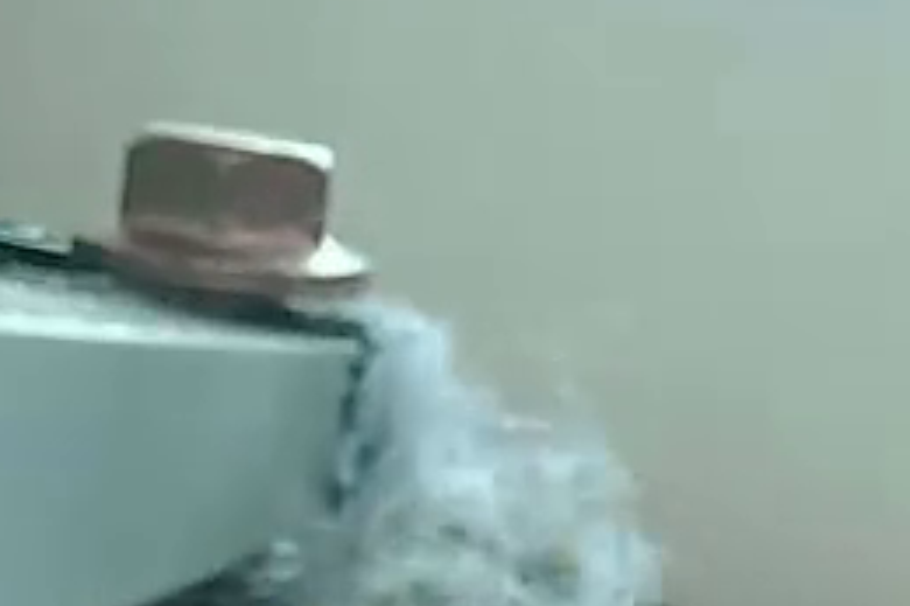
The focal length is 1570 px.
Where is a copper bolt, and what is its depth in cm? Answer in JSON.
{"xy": [225, 208], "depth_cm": 11.1}
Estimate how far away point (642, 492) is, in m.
0.50
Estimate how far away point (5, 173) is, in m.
0.63
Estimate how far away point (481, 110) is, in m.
0.50
